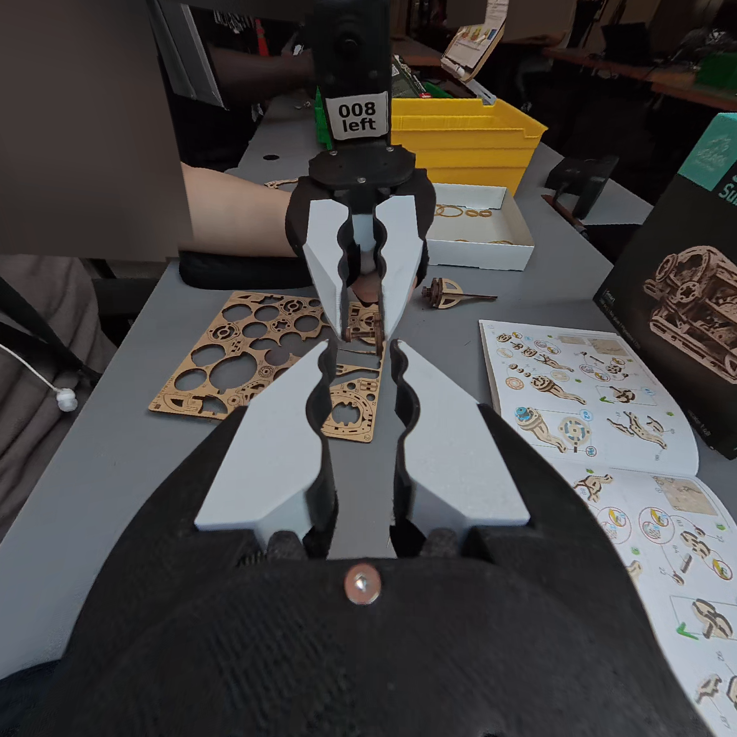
Question: What's the difference between how far the spot at pixel <607, 454> is and how far the spot at pixel <345, 324> is from the camera? In m, please.
Answer: 0.074 meters

Question: the depth at the spot at pixel <36, 357>? In m, please.
Answer: 0.248 meters

Question: Give an estimate of the distance between the spot at pixel <345, 324> and the spot at pixel <379, 373>. In m, please.
Answer: 0.129 meters

Question: Need the farther of the spot at pixel <544, 85> and the spot at pixel <728, 613> from the camera.
Answer: the spot at pixel <544, 85>

Question: What depth does the camera see the spot at pixel <379, 373> at? In m, please.
Answer: 0.281 meters

